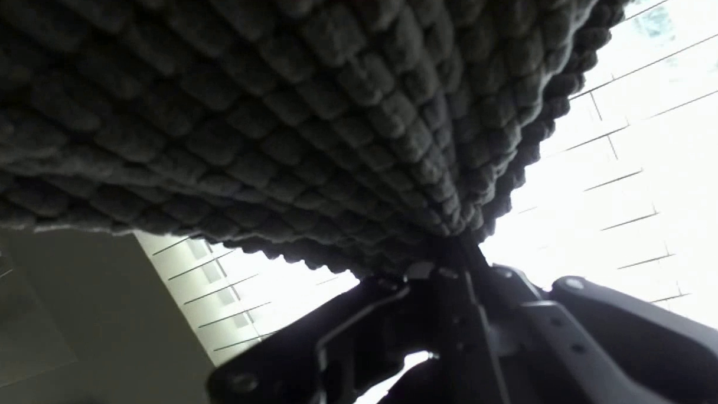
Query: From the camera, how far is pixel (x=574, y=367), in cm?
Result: About 8.1 cm
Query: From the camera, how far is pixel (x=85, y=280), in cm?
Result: About 70.8 cm
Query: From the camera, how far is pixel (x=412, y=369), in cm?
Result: About 9.2 cm
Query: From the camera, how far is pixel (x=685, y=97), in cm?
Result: About 37.1 cm
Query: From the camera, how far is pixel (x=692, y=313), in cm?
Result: About 41.4 cm
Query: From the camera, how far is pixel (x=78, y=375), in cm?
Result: About 81.0 cm
